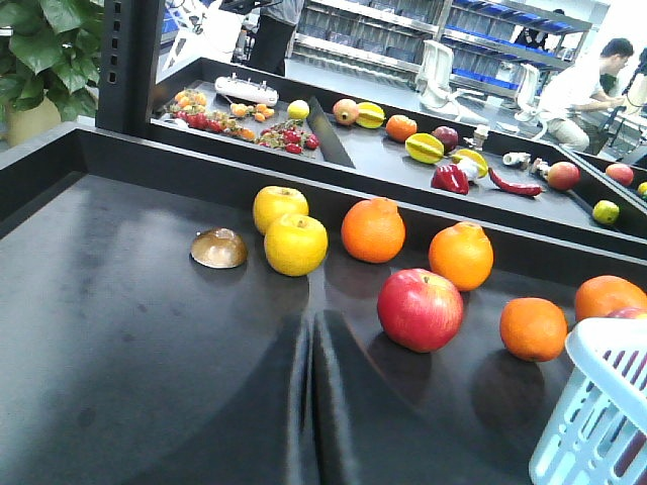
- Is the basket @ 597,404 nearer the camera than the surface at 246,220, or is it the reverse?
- Going with the basket @ 597,404.
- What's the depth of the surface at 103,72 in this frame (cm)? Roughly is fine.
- Approximately 78 cm.
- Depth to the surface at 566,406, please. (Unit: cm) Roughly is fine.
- 40 cm, roughly.
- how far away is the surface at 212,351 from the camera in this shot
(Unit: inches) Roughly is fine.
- The surface at 212,351 sits about 19 in away.
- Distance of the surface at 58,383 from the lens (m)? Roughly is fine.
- Its depth is about 0.42 m.
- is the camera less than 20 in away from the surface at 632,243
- No.
